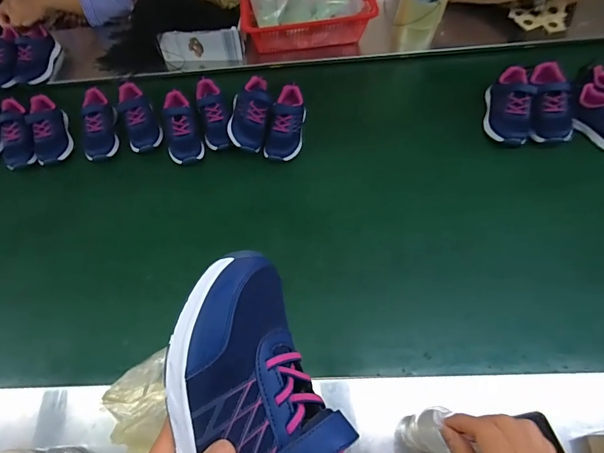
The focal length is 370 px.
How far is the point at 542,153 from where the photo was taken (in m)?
0.864

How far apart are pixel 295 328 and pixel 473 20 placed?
0.992 meters

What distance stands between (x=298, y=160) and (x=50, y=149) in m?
0.585

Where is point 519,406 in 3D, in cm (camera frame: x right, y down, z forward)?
(39.7, 33.4, 73.1)

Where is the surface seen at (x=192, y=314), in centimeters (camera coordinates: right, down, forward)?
(-7.0, 5.6, 22.9)

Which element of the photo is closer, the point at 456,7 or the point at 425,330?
the point at 425,330

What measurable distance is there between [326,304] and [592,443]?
411mm

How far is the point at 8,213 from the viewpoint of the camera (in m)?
0.816

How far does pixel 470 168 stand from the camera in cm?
86.3

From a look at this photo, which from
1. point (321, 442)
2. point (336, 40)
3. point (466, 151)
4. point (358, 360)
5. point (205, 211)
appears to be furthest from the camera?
point (336, 40)

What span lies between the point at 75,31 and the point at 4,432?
3.782 ft

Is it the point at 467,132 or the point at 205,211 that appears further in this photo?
the point at 467,132

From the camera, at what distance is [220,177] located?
2.698 feet

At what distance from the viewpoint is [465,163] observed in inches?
34.02

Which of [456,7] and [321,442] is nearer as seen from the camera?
[321,442]

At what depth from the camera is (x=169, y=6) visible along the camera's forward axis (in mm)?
940

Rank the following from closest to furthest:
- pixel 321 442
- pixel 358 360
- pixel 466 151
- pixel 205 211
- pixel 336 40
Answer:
pixel 321 442, pixel 358 360, pixel 205 211, pixel 466 151, pixel 336 40

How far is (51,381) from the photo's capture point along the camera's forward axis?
0.603 meters

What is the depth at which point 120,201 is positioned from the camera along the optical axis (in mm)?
801

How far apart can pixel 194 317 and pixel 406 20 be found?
1015 millimetres

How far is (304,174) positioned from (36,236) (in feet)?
2.096

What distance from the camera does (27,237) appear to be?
0.800m

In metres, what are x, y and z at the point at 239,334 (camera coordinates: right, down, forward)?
(-0.039, 0.067, 0.225)
